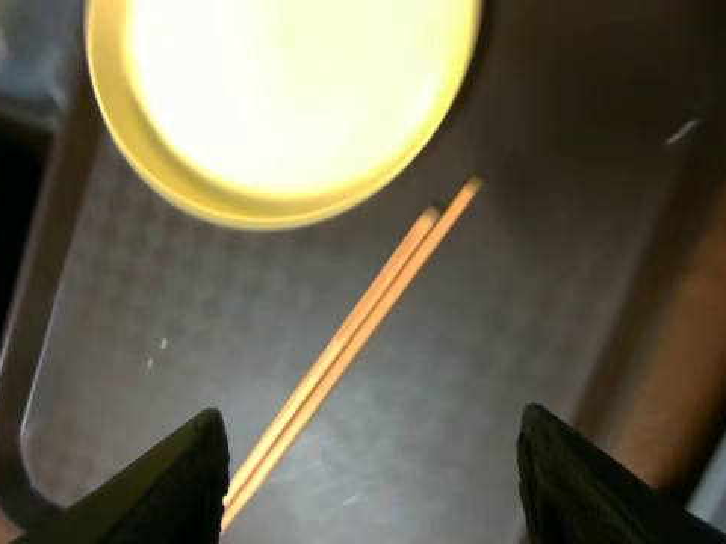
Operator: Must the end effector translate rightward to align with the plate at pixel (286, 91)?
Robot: No
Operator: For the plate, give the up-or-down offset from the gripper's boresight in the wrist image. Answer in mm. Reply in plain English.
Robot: Target offset 51 millimeters up.
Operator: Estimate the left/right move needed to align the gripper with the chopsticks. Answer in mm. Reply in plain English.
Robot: Close to 5 millimeters to the left.
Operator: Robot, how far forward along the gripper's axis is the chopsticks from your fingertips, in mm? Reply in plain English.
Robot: 134 millimeters more.
